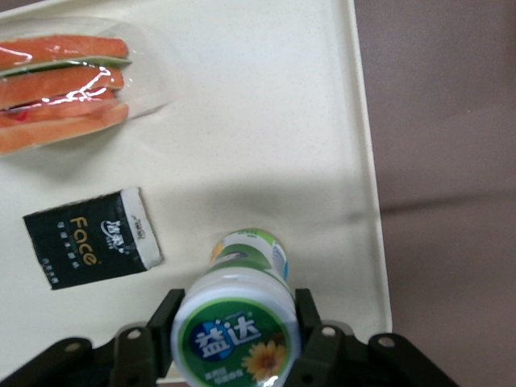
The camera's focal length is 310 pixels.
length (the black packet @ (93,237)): 0.075 m
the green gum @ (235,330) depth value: 0.126 m
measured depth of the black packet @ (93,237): 0.193 m
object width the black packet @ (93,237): 0.052 m
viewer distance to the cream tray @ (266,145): 0.198 m
